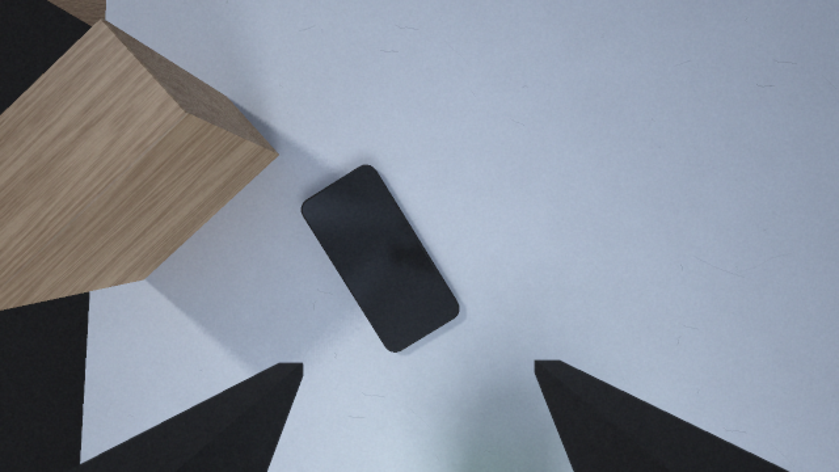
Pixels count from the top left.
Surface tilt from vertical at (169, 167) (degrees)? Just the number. 0
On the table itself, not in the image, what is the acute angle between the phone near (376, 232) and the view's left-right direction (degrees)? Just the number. 58
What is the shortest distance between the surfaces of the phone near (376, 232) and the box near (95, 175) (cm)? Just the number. 4.4
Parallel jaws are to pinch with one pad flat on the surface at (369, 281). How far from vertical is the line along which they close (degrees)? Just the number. 0
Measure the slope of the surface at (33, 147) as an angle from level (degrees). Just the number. 0
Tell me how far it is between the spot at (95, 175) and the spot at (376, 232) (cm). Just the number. 17.5
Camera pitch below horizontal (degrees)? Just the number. 88
